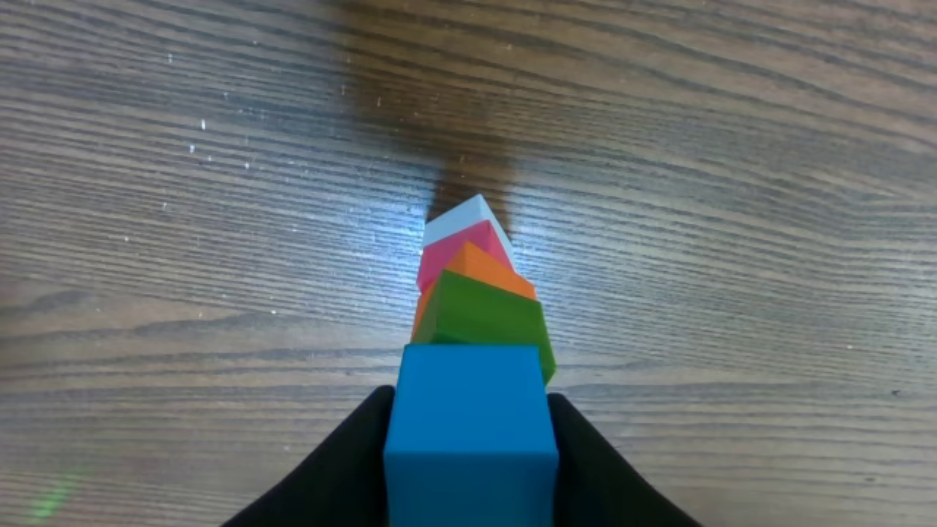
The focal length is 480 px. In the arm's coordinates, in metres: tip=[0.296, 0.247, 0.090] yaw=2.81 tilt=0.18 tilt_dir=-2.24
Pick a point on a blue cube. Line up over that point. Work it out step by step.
Blue cube: at (472, 429)
Spot straight below the gripper: (471, 410)
Error right in the image: about 0.001 m
Error up in the image: about 0.008 m, ignoring height (the point only appears below the landing spot because of the viewpoint)
Image right, in the arm's axes = (cos(yaw), sin(yaw)) = (cos(2.81), sin(2.81)) = (-0.946, 0.326)
Image up, in the arm's axes = (-sin(yaw), cos(yaw)) = (-0.326, -0.946)
Move = error right * image right + error up * image up = 0.001 * (-0.946, 0.326) + 0.008 * (-0.326, -0.946) = (-0.004, -0.007) m
Goal = tip + move = (0.296, 0.247) + (-0.004, -0.007) = (0.292, 0.240) m
Distance to move = sqrt((-0.004)^2 + (-0.007)^2) = 0.008 m
Lined up before the move (within 0.02 m)? 0.008 < 0.02, so yes
